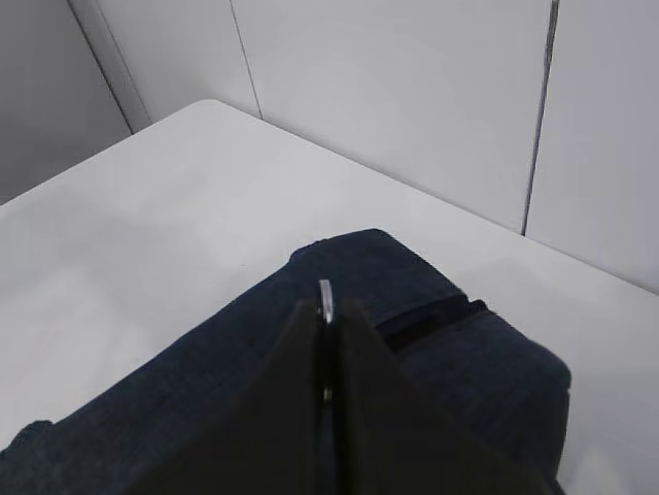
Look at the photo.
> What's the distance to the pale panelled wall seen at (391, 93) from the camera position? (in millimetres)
512mm.
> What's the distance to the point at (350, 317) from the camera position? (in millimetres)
108mm.
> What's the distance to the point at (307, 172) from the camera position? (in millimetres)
625mm.
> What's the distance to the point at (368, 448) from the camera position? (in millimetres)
65mm.
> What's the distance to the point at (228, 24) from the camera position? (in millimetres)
666mm.
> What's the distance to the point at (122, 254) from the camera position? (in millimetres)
570mm.
